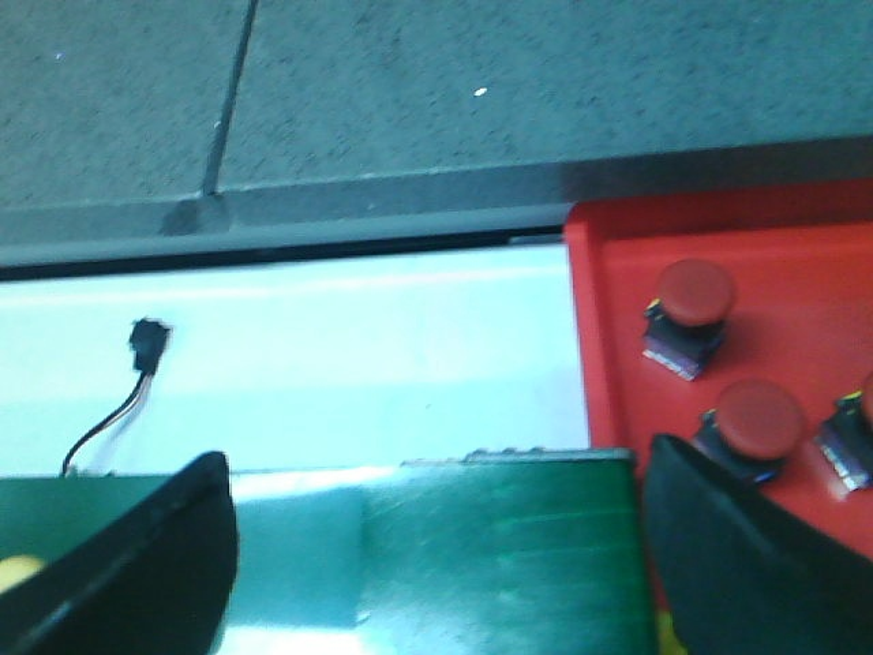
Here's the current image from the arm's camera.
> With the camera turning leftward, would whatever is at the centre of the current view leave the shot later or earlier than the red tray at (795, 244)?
later
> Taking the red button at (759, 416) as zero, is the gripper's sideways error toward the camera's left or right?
left
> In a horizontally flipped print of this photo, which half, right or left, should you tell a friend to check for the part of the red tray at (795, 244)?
left
